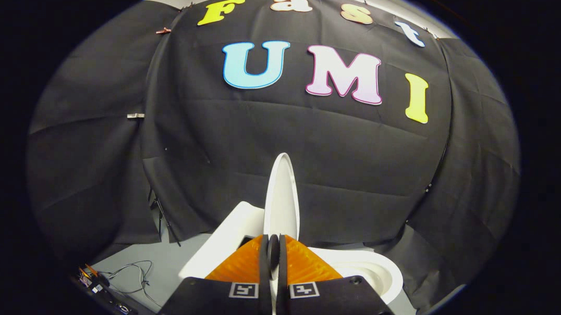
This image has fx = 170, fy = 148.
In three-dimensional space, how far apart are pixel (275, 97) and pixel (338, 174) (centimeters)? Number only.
51.4
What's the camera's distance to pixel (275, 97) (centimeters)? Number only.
75.0
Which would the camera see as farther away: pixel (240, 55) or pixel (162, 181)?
pixel (162, 181)
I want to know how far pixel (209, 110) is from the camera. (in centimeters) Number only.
79.4
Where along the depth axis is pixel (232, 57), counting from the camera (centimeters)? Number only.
72.4
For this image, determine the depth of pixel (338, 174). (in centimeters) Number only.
78.9
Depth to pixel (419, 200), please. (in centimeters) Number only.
77.1
